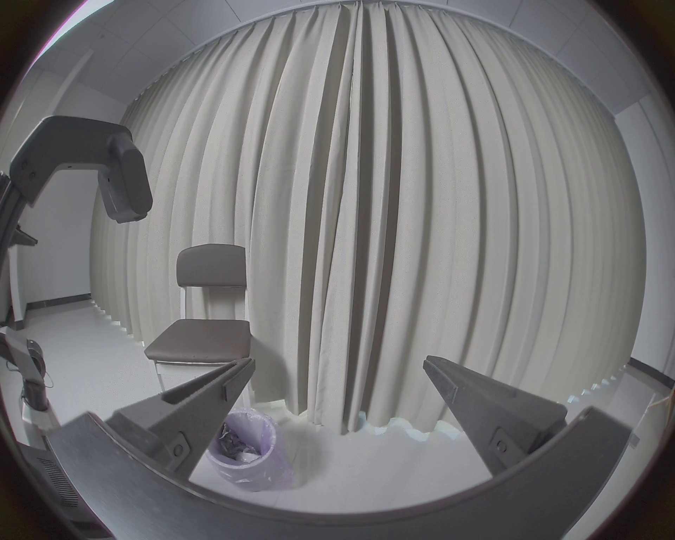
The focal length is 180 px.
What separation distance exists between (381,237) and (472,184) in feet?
1.27

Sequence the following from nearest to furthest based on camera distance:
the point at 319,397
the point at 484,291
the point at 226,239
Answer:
the point at 484,291, the point at 319,397, the point at 226,239

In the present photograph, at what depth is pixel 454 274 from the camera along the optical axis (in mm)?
571

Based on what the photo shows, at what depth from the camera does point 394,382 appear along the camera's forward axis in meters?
0.64

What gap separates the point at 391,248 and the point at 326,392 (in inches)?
24.22

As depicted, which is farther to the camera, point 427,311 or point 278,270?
point 278,270

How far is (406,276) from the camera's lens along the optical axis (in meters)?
0.61

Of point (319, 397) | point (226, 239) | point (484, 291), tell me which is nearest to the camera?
point (484, 291)

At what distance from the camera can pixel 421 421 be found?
610mm

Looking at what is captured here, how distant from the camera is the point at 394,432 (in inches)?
25.98

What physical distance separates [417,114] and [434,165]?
23.6cm

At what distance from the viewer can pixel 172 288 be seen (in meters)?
0.80

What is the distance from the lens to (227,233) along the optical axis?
850 mm

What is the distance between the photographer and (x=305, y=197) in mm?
637

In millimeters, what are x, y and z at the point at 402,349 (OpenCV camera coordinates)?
(243, 291, 625)

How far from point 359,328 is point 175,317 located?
3.381 feet

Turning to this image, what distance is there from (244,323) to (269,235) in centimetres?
42.5

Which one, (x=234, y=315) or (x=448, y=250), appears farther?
(x=234, y=315)

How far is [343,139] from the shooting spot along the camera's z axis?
59.4 cm

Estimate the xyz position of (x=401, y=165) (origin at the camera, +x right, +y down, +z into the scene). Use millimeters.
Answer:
(244, -402, 612)

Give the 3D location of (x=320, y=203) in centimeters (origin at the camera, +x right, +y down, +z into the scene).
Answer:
(-6.0, -25.1, 65.2)

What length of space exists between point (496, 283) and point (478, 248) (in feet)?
0.52

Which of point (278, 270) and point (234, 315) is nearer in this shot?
point (278, 270)
